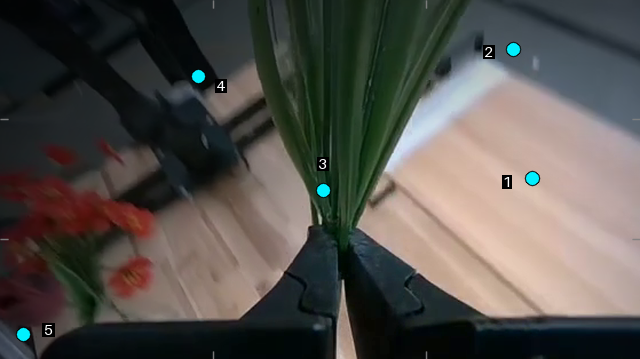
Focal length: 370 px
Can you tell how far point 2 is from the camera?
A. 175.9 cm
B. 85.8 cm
A.
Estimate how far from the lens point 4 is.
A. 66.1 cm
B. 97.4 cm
B.
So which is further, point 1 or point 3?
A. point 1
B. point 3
A.
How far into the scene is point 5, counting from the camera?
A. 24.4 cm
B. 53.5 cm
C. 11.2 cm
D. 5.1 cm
B.
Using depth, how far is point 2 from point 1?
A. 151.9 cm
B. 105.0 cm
A.
